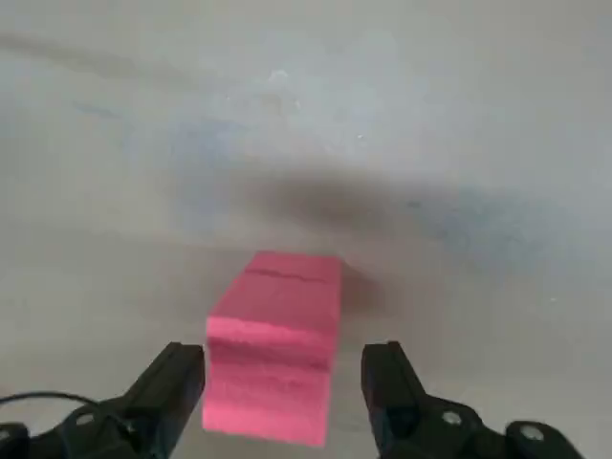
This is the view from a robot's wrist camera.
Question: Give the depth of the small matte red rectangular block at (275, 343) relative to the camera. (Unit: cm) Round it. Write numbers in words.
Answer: sixteen centimetres

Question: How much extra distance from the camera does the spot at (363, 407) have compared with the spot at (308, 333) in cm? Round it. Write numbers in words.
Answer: fifteen centimetres

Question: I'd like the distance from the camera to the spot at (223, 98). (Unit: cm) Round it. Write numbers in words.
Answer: twenty-six centimetres

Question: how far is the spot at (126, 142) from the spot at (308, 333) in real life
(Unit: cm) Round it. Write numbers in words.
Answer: twenty centimetres

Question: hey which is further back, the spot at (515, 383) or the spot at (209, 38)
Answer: the spot at (515, 383)

